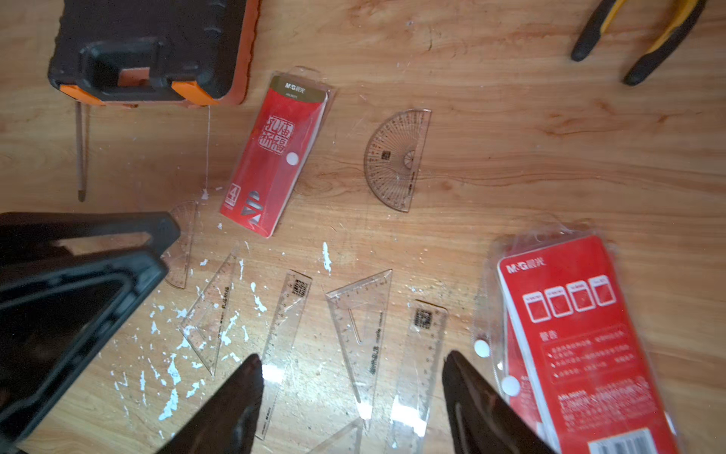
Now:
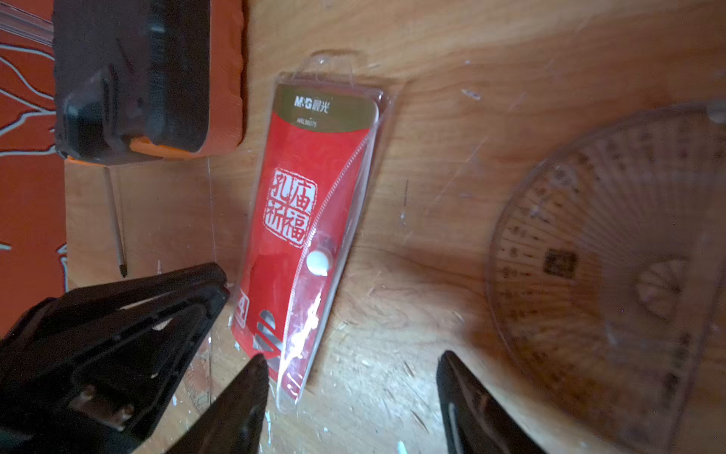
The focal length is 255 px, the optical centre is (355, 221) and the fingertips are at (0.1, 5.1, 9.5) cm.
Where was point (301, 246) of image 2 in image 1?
[281, 154]
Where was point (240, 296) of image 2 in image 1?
[232, 187]
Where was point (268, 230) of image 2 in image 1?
[260, 147]
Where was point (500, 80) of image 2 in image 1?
[373, 94]
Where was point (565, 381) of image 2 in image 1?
[385, 194]
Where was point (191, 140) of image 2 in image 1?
[219, 91]
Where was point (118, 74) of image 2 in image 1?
[175, 43]
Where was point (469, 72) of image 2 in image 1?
[363, 89]
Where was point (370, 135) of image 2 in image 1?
[323, 105]
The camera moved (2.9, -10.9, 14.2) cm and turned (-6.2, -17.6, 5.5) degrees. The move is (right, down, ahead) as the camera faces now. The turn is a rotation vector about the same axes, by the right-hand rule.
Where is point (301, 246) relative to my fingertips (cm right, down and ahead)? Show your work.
Same point in image 1: (281, 154)
Lens distortion: small
Corrected for the turn = (281, 154) rotated by (6.2, 17.6, -5.5) degrees = (353, 131)
Parallax in y = 131 − 246 = -115 px
Pixels from centre = 131 − 221 = -90 px
Depth = (focal length × move down − pixels from centre × move ahead) / parallax = (255 × (-10.9) − (-90) × 14.2) / (-115) = (-2779.5 − (-1278)) / (-115) = -1501.5 / (-115) = 13.1 cm
Right of the camera = (x − centre x) × depth / focal length = (301 − 355) × 13.1 / 255 = -2.8 cm
Down from the camera = (y − centre y) × depth / focal length = (246 − 221) × 13.1 / 255 = 1.3 cm
From the fingertips = (right, down, depth) − fingertips = (-2.8, 1.3, 13.1) − (0.1, 5.1, 9.5) = (-2.9, -3.8, 3.6) cm
Between the fingers? no
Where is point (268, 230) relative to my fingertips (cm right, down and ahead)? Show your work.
Same point in image 1: (260, 147)
Lens distortion: small, but non-square pixels can throw off triangulation
Depth ≈ 15.5 cm
Right of the camera = (x − centre x) × depth / focal length = (268 − 355) × 15.5 / 255 = -5.3 cm
Down from the camera = (y − centre y) × depth / focal length = (230 − 221) × 15.5 / 255 = 0.5 cm
From the fingertips = (right, down, depth) − fingertips = (-5.3, 0.5, 15.5) − (0.1, 5.1, 9.5) = (-5.4, -4.6, 6.0) cm
Between the fingers? no
